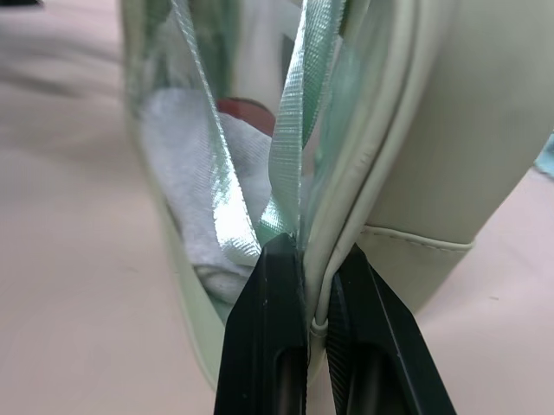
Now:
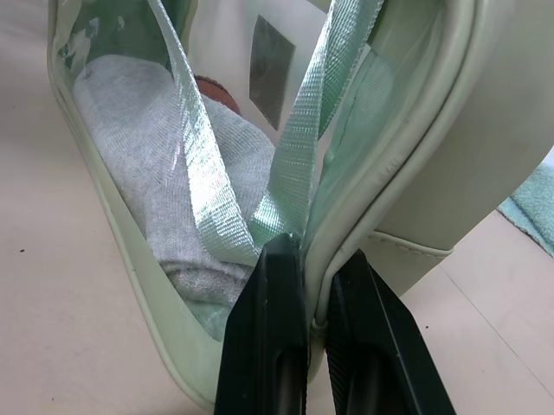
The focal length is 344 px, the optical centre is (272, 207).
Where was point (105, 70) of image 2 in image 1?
[166, 102]
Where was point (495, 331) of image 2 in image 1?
out of view
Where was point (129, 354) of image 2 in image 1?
hidden
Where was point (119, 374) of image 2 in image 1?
hidden
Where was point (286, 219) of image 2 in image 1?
moved
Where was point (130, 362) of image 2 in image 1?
hidden
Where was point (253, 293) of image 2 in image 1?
on the gripper
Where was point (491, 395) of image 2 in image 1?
out of view
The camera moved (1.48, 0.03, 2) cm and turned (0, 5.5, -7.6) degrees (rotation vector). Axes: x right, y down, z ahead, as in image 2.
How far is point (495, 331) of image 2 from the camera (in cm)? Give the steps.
In image 1: out of view, so can't triangulate
Depth by eye ≈ 22.0 cm
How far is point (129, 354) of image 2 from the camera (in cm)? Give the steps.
In image 1: hidden, so can't triangulate
Depth by eye ≈ 12.8 cm
